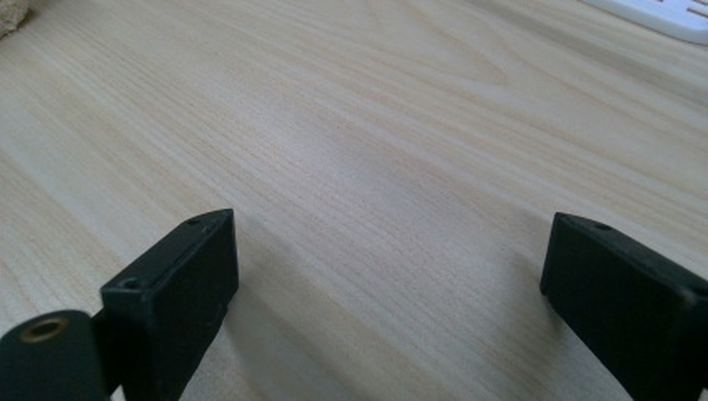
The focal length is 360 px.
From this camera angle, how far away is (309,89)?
0.14 m

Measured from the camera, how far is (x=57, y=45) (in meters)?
0.15

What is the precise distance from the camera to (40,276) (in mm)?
101

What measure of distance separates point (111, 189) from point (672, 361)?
0.465 ft

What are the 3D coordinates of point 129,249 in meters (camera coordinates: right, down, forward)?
(-0.065, 0.014, 0.105)

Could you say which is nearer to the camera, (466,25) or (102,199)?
(102,199)

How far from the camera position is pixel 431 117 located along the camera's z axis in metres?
0.13

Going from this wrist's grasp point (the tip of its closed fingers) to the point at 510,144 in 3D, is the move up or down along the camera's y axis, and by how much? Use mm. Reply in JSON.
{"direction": "up", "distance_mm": 25}

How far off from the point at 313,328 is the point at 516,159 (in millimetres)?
84

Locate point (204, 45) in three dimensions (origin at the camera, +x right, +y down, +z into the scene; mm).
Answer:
(-60, -63, 147)

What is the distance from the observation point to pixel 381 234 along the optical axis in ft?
0.35

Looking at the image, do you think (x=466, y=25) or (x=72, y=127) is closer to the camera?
(x=72, y=127)

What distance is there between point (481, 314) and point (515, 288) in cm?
1.3

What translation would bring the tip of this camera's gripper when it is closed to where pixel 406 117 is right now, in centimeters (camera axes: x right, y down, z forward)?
(1.0, -3.6, 1.6)

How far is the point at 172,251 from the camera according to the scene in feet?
0.21

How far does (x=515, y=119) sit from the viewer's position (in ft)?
0.42

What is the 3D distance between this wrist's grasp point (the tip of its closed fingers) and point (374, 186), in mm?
11

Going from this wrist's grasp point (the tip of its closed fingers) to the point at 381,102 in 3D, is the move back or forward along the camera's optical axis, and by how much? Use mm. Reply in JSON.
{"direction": "forward", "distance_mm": 19}

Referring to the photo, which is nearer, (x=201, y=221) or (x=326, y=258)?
(x=201, y=221)

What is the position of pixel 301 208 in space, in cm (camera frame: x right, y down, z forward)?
(-1.6, 0.2, 11.1)

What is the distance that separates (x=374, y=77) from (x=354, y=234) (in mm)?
65

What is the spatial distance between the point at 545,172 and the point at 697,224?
4.6 centimetres

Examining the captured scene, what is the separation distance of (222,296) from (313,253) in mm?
29

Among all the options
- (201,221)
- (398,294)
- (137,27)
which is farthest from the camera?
(137,27)

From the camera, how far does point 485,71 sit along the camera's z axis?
0.14 m

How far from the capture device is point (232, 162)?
11.9 centimetres

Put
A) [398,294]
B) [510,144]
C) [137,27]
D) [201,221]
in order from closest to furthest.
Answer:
1. [201,221]
2. [398,294]
3. [510,144]
4. [137,27]
